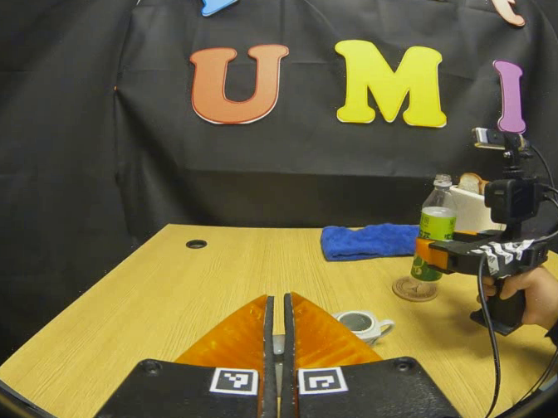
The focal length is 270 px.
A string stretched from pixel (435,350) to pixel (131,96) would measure 1.014 m.
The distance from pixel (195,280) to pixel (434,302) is 0.424 m.
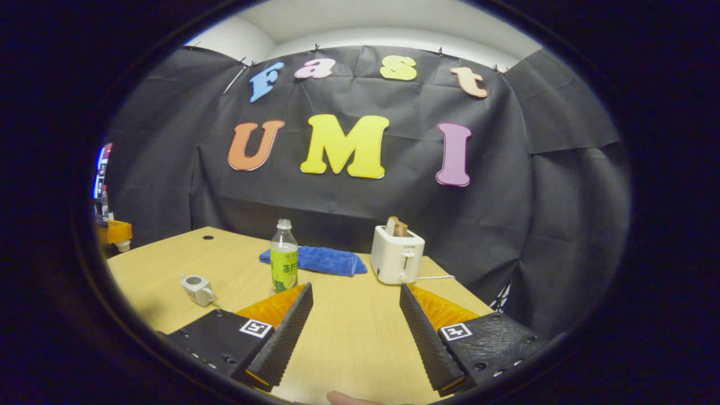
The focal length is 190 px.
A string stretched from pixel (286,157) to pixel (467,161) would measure 0.851 m.
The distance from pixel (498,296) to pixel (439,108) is 1.224 m.
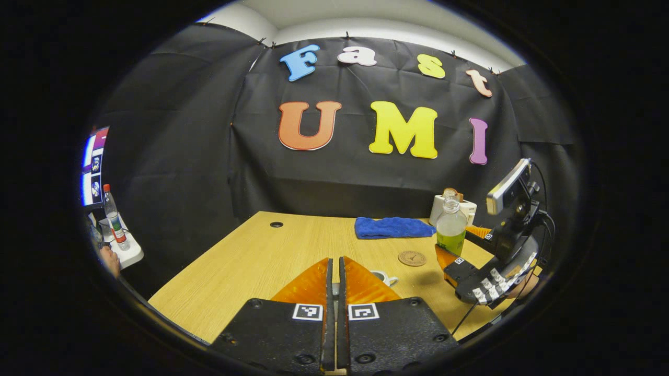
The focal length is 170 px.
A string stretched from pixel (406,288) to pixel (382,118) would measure 0.742 m.
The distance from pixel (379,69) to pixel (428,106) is 0.356 m.
